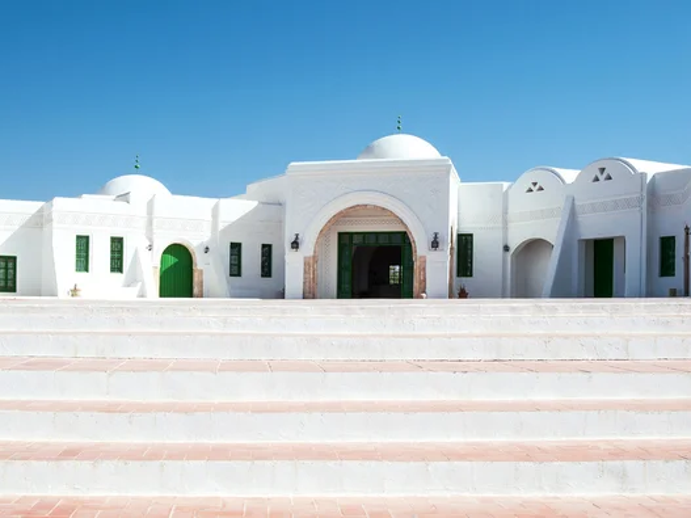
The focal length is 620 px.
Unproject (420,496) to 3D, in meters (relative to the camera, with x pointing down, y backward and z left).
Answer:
(1.52, -3.99, -0.48)

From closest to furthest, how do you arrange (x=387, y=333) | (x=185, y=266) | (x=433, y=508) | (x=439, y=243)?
(x=433, y=508) < (x=387, y=333) < (x=439, y=243) < (x=185, y=266)

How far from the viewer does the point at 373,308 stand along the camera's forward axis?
8067mm

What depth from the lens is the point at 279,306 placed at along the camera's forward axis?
28.0 ft

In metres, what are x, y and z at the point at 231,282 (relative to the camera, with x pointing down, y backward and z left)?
(0.77, -20.49, 3.74)

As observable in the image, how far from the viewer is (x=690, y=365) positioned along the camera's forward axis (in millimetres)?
5767

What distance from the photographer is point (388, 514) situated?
3.69 metres

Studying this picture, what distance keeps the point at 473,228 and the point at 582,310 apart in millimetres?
11512

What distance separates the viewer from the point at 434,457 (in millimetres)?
4178

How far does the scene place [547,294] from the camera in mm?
17587

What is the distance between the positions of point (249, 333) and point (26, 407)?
226 cm

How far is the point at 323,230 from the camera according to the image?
18.6 meters

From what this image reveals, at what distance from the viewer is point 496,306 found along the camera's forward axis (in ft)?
28.0

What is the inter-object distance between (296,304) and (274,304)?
0.37 meters

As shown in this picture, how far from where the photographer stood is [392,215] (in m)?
19.5

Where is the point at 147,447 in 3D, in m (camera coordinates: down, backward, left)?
(1.31, -4.34, 1.37)

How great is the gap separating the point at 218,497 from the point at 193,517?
0.34 meters

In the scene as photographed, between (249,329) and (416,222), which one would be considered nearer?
(249,329)

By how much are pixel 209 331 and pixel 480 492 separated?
3.85 metres

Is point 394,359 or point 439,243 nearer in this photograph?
point 394,359

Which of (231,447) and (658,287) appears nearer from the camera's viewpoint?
(231,447)

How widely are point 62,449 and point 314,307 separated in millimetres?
4114

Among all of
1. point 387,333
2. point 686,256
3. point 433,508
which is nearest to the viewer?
point 433,508
